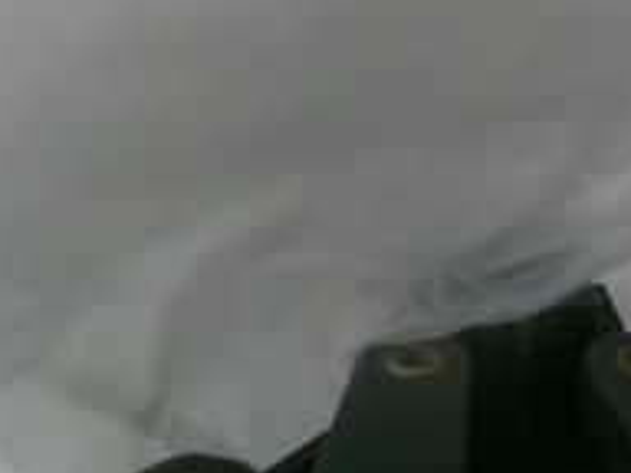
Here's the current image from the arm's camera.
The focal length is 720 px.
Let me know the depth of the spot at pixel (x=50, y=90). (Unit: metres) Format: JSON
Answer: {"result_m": 0.154}
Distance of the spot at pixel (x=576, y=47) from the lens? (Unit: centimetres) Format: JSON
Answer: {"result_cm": 14.0}
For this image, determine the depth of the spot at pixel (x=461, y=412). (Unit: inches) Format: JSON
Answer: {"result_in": 2.6}
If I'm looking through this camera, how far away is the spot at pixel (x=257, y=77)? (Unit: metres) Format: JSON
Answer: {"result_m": 0.154}
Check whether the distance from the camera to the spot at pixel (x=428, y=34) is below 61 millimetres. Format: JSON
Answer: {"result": false}
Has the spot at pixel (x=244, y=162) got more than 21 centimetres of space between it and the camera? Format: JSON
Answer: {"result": false}
